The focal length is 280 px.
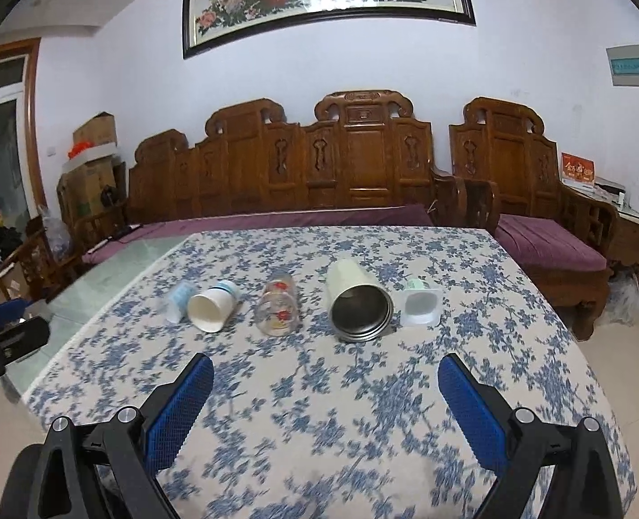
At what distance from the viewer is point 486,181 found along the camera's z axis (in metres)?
0.806

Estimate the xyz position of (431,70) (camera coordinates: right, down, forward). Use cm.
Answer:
(59.1, -104.0, 115.3)

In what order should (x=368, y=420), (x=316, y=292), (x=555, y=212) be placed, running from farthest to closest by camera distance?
(x=555, y=212) → (x=316, y=292) → (x=368, y=420)

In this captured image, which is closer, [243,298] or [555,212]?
[243,298]

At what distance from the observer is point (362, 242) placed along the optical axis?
0.704 meters

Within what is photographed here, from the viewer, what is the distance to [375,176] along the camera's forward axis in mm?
1376

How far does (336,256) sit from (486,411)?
1.920 ft

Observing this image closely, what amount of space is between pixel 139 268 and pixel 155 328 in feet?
1.280

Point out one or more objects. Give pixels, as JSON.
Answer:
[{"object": "side table", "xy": [636, 220]}]

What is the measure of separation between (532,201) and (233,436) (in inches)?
64.96

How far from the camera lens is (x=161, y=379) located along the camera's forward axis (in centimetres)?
33.1

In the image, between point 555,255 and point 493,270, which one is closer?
point 493,270

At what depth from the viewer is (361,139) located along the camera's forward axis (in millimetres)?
1352

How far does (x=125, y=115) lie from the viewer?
62.48 inches

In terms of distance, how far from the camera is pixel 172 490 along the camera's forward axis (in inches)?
7.02

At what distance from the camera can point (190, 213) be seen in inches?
65.42

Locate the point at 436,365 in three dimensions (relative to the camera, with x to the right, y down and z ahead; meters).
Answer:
(0.153, 0.137, 0.319)

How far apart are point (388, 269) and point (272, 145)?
1.189 meters
